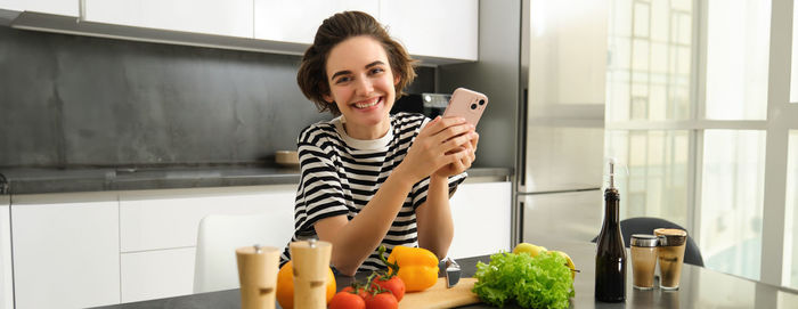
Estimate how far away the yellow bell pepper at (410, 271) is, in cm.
96.3
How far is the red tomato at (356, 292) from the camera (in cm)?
84.0
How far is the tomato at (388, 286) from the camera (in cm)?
88.1
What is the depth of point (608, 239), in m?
0.980
